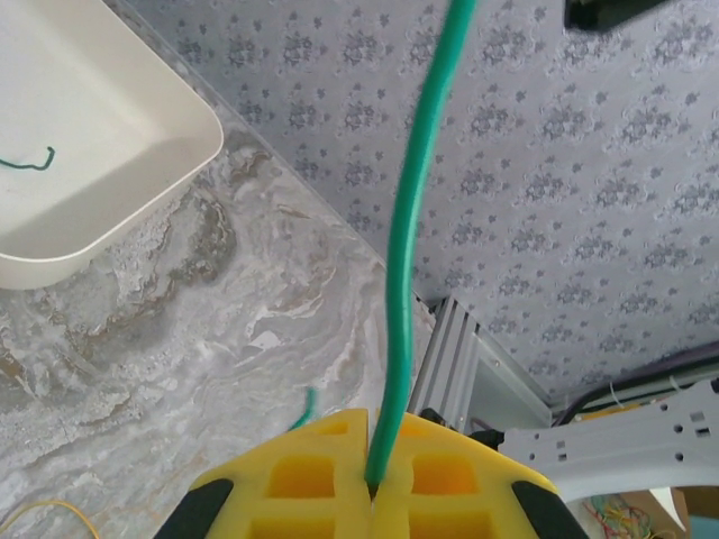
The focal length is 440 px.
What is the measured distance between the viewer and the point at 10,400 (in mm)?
312

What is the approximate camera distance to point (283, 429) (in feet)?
1.445

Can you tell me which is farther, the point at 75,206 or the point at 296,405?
the point at 296,405

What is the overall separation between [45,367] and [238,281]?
192 millimetres

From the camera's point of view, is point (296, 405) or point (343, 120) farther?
point (343, 120)

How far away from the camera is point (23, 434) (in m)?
0.309

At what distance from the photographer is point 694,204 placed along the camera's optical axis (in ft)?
1.734

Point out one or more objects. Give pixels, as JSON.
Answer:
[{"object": "green cable", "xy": [408, 247]}]

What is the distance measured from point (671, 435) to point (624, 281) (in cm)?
36.1

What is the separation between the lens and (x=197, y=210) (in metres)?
0.484

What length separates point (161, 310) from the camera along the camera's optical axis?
411 millimetres

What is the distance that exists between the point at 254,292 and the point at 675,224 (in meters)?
0.525

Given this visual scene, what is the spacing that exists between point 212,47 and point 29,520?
1.894 ft

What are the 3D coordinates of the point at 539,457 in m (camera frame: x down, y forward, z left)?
(0.163, 0.381, -0.152)

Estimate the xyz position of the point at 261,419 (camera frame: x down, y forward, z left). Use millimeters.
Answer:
(146, 430, 101)

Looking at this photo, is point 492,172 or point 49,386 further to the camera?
point 492,172

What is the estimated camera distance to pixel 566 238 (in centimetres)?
61.1

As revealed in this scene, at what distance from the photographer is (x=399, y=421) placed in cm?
6.7
